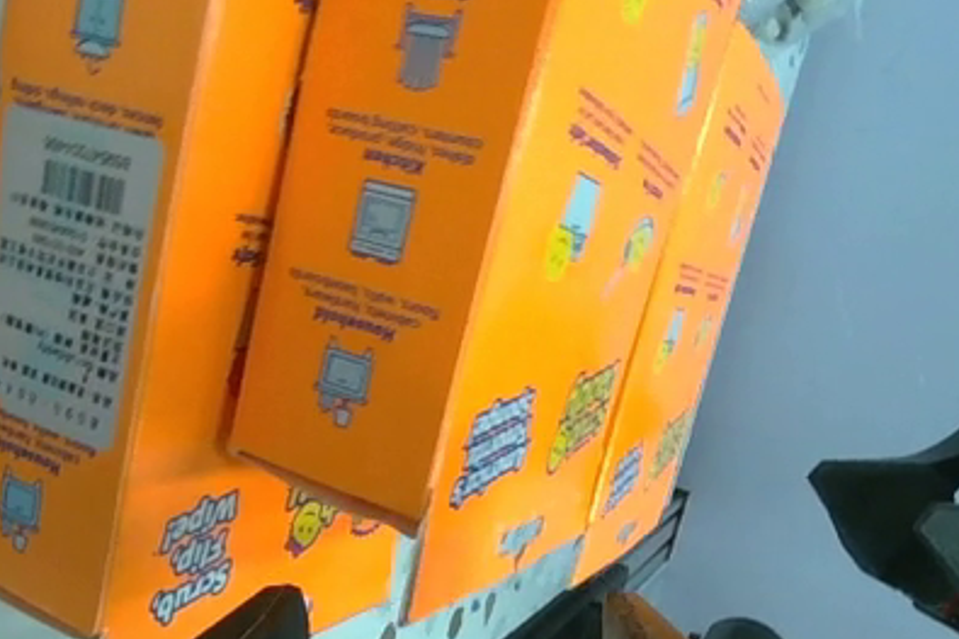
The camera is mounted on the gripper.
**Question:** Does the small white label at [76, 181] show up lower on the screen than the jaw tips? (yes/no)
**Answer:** No.

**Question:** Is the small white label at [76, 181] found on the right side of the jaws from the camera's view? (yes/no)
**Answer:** No

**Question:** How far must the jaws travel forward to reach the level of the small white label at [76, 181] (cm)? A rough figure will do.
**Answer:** 5 centimeters more.

